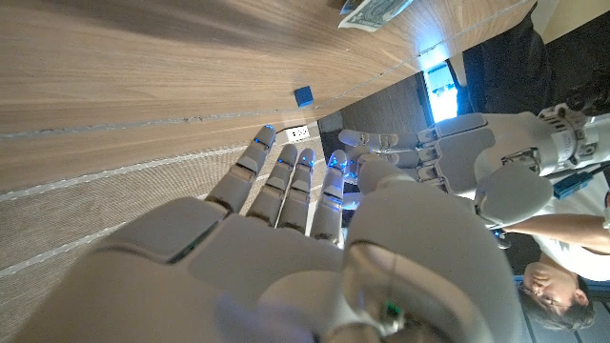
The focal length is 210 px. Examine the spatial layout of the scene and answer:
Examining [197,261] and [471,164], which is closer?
[197,261]

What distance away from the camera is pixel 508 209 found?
0.17 meters

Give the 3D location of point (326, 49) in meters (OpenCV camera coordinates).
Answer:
(0.022, -0.149, 0.264)

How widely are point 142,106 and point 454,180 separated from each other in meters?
0.34

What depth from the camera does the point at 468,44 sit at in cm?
50.2

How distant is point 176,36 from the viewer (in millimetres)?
156

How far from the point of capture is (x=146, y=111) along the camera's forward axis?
25.7 centimetres

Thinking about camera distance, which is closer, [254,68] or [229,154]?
[254,68]

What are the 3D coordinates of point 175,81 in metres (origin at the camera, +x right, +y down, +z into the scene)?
(-0.133, -0.091, 0.214)

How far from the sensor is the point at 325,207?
0.12 meters

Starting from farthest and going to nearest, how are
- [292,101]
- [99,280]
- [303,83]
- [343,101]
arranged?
[343,101] → [292,101] → [303,83] → [99,280]

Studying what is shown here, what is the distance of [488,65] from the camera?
884 millimetres

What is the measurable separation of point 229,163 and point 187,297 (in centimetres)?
65.8

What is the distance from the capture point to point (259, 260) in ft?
0.21

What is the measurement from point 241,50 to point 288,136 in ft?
1.90

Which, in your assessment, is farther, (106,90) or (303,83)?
(303,83)

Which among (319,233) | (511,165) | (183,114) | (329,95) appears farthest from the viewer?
(329,95)

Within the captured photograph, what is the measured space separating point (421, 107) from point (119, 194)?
1914 millimetres

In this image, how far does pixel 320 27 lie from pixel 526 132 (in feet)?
0.71

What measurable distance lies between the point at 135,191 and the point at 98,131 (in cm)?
26.9

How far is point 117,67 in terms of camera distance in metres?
0.17

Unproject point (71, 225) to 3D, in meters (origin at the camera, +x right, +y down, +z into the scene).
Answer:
(-0.447, 0.081, 0.403)

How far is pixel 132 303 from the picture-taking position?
1.85 inches
